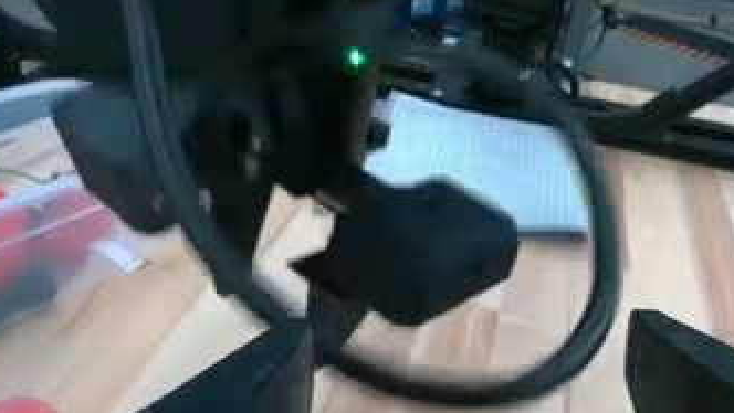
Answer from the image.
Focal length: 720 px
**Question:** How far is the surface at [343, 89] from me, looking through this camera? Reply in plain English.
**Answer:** Maybe 0.234 metres.

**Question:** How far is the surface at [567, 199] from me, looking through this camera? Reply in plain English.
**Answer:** Maybe 0.562 metres.

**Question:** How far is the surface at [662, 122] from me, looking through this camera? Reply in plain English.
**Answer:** Maybe 0.680 metres.

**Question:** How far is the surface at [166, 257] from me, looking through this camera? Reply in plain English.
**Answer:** Maybe 0.465 metres.

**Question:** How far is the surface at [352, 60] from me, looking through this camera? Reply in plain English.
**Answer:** Maybe 0.229 metres.

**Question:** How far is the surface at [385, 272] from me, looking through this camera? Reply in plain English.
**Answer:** Maybe 0.227 metres.

